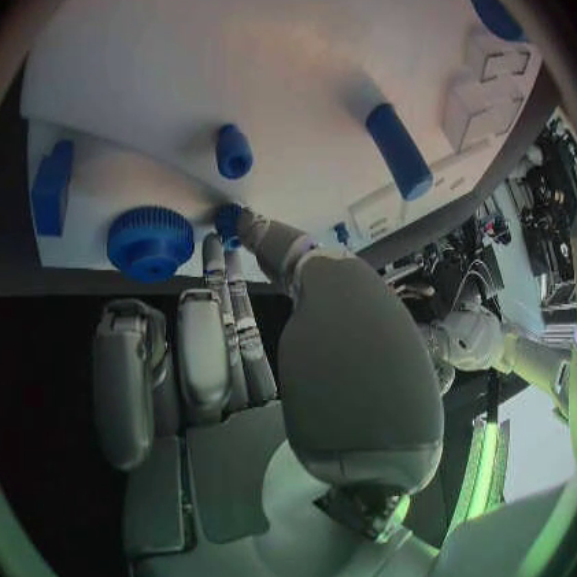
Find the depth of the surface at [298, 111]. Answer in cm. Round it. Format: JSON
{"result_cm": 6}

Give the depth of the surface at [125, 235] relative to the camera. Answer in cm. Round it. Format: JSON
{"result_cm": 8}

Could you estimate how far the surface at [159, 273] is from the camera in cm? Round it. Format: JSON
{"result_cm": 11}

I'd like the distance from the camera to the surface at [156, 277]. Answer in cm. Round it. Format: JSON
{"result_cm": 11}

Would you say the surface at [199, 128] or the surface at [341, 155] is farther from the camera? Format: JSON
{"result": "surface at [341, 155]"}

